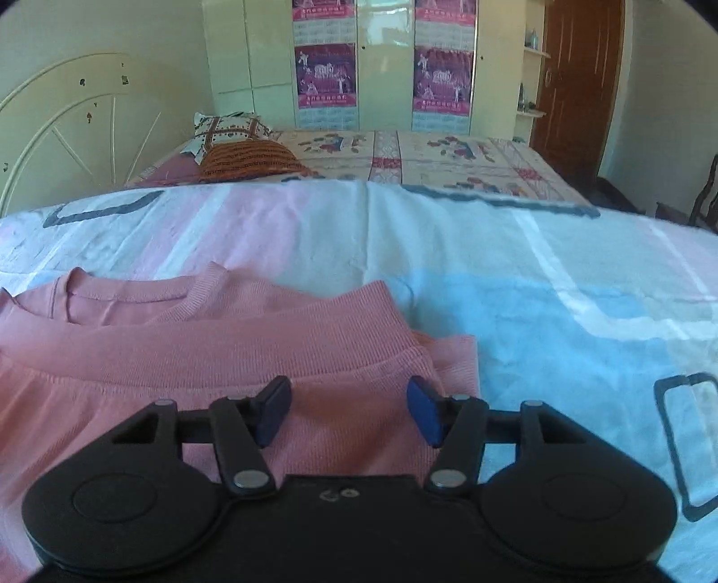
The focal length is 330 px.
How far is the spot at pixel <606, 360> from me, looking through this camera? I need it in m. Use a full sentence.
The image puts the spot at pixel <606, 360> at a depth of 0.176 metres.

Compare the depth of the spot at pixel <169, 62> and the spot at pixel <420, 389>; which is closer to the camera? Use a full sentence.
Of the spot at pixel <169, 62> and the spot at pixel <420, 389>, the camera is closer to the spot at pixel <420, 389>.

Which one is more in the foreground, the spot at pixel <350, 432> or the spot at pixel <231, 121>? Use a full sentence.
Weighing the spot at pixel <350, 432> against the spot at pixel <231, 121> for camera distance, the nearer is the spot at pixel <350, 432>.

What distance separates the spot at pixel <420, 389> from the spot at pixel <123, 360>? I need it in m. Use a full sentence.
The real-world distance between the spot at pixel <420, 389> and the spot at pixel <123, 360> is approximately 0.185 metres.

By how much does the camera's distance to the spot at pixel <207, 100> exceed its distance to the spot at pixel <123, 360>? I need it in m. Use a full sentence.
Taking the spot at pixel <123, 360> as the reference, the spot at pixel <207, 100> is farther away by 1.548 metres.

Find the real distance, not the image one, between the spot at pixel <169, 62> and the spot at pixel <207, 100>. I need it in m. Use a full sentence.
The distance of the spot at pixel <169, 62> from the spot at pixel <207, 100> is about 0.494 metres.

